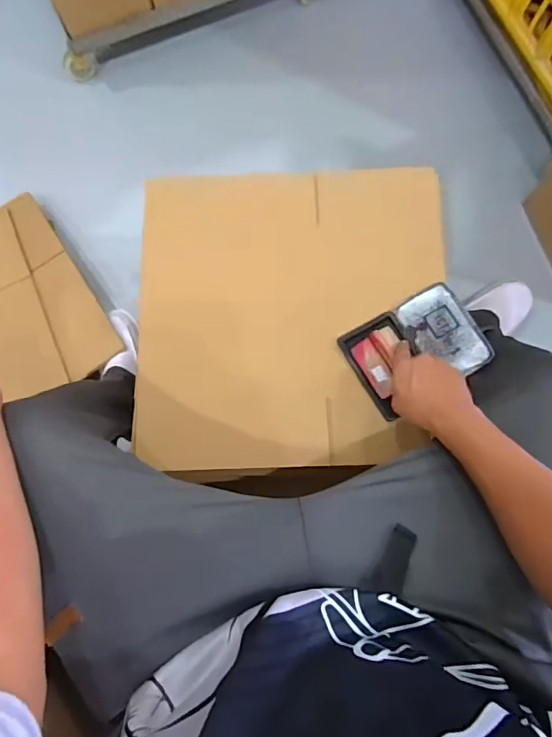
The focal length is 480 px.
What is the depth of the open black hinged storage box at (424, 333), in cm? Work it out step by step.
Edges: (360, 384), (472, 318)
Physical size: about 19.2 cm
Size in pixels = sqrt((472 - 360)^2 + (384 - 318)^2) = 130 px
Distance = focal length * physical size / size in pixels = 480 * 19.2 / 130 = 70.9 cm
